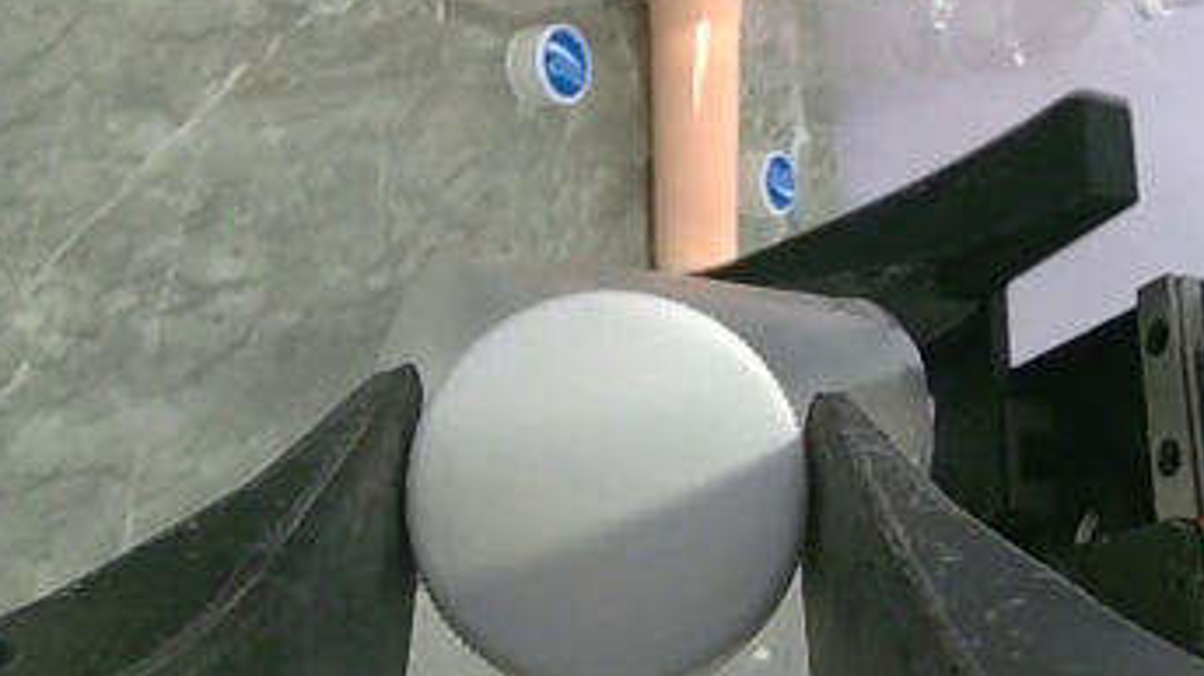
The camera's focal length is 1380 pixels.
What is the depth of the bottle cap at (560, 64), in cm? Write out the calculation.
Physical size ~ 3.3 cm
Opposite edges: (505, 64), (593, 64)
Size in pixels = 593 - 505 = 88 px
Depth = focal length * physical size / size in pixels = 1380 * 3.3 / 88 = 51.8 cm
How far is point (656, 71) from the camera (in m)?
0.543
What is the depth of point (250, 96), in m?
0.402
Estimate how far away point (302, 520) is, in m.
0.100
